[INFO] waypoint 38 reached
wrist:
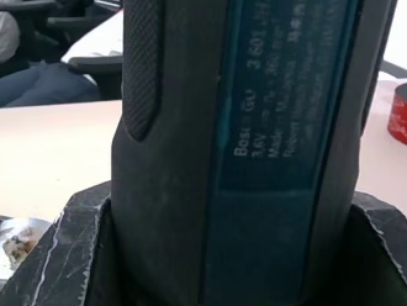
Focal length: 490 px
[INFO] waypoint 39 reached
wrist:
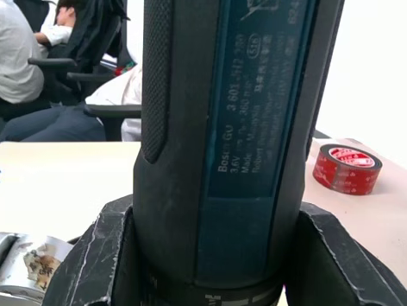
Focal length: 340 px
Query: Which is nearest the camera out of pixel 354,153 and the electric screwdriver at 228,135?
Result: the electric screwdriver at 228,135
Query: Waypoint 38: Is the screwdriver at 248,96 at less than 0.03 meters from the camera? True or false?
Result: false
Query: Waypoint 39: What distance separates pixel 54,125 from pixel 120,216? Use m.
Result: approximately 1.338 meters
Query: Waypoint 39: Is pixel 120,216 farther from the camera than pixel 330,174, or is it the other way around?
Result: pixel 330,174
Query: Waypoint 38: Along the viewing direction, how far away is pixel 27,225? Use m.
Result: approximately 0.265 meters
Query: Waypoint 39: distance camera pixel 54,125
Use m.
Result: approximately 1.285 meters
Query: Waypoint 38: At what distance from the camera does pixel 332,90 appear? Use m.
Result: approximately 0.059 meters
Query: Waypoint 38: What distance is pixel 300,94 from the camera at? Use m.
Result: approximately 0.058 meters
